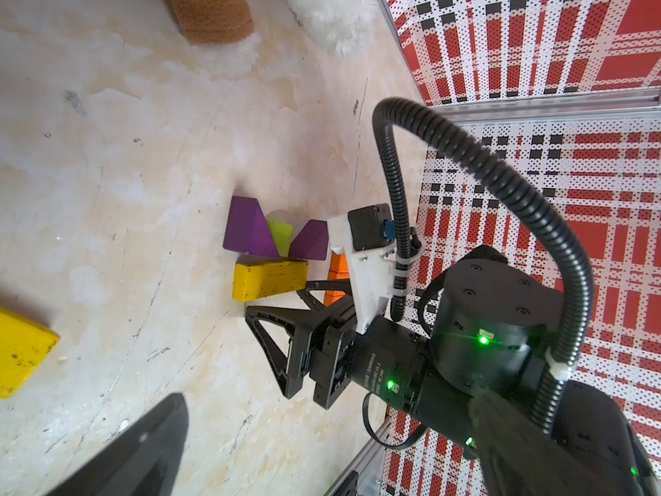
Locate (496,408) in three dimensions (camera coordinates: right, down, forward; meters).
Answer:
(0.047, 0.042, 0.084)

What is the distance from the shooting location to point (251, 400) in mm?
296

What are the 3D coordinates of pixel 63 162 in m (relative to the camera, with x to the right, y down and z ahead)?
(-0.136, -0.041, 0.148)

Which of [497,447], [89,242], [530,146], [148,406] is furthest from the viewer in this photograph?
[530,146]

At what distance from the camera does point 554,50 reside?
1.650 feet

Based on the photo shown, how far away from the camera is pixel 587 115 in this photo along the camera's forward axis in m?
0.602

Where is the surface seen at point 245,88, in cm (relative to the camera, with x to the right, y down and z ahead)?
(-6.9, -12.1, 23.6)

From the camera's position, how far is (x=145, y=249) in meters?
0.188

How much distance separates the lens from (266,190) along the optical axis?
0.890 feet

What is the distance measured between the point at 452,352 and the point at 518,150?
657 millimetres

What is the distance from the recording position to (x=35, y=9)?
0.131 m

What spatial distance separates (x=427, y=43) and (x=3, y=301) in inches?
25.48

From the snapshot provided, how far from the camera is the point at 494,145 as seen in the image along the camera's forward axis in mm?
689

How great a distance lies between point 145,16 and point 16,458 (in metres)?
0.234

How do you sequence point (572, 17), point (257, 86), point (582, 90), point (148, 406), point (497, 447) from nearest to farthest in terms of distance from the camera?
point (497, 447)
point (148, 406)
point (257, 86)
point (572, 17)
point (582, 90)

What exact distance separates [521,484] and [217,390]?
0.240 metres

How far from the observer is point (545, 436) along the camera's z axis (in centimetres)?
7.3

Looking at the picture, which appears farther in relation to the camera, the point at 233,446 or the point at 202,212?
the point at 233,446

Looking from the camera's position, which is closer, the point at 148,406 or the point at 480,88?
the point at 148,406

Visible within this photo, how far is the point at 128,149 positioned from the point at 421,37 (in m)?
0.552

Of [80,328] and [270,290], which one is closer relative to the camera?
[80,328]

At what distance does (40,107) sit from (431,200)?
731 mm

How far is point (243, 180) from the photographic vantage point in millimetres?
247
